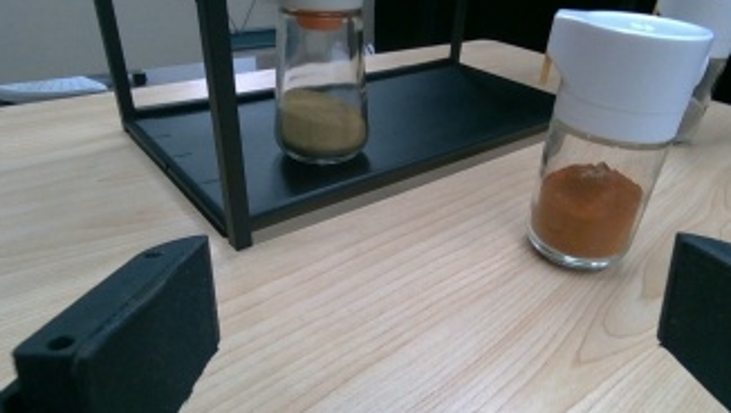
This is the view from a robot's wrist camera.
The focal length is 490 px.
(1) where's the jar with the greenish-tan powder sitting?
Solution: on the black rack's base
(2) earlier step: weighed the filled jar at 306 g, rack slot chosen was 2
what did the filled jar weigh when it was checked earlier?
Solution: 306 g
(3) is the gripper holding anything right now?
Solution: no, the gripper is open and isn't holding anything.
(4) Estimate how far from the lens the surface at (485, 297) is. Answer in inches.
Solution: roughly 10.4 inches
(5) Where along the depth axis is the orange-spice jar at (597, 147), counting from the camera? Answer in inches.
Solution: roughly 9.7 inches
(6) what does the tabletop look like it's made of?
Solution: it looks like light wood or a wood-look laminate.
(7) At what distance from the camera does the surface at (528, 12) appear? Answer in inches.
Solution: roughly 45.4 inches
